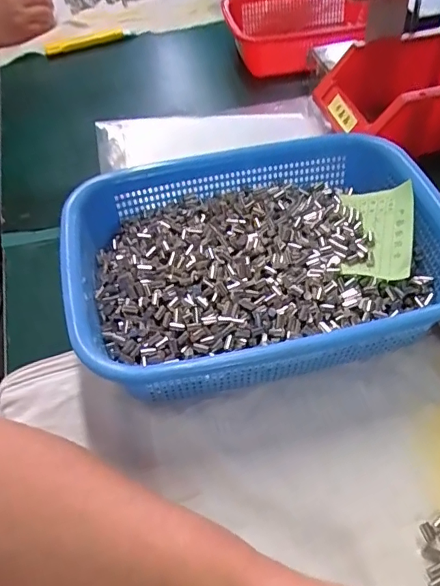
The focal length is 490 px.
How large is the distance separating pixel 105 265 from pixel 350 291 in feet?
0.633

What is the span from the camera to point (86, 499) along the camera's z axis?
25.3 centimetres

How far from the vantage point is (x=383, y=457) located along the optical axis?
321 mm

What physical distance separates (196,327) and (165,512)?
0.436ft

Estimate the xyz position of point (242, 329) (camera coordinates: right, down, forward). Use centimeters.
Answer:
(1.6, 2.6, 34.2)

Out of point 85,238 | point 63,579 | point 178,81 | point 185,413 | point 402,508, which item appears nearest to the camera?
point 63,579

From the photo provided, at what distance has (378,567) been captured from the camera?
0.920 ft

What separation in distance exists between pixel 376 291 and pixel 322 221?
7.8 centimetres

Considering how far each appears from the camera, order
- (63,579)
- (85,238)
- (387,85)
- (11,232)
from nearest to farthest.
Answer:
(63,579) → (85,238) → (11,232) → (387,85)

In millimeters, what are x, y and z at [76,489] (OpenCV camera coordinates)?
(-76, 105, 256)

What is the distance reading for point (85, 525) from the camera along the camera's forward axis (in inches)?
9.65

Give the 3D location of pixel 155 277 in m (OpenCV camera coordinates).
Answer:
(-0.048, -0.011, 0.374)

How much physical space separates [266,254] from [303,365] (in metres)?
0.096

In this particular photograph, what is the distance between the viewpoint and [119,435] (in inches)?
13.51

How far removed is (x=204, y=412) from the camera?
1.139 feet

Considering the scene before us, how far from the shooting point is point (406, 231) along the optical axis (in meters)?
0.390

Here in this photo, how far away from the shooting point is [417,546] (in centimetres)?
28.6

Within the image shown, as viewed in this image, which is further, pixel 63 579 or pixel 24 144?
pixel 24 144

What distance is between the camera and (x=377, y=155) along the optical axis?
433 millimetres

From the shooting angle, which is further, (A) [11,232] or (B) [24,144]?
(B) [24,144]

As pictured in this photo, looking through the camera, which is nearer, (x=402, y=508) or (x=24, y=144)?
(x=402, y=508)

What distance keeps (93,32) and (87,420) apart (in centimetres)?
62.9

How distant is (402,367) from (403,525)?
11.6 cm
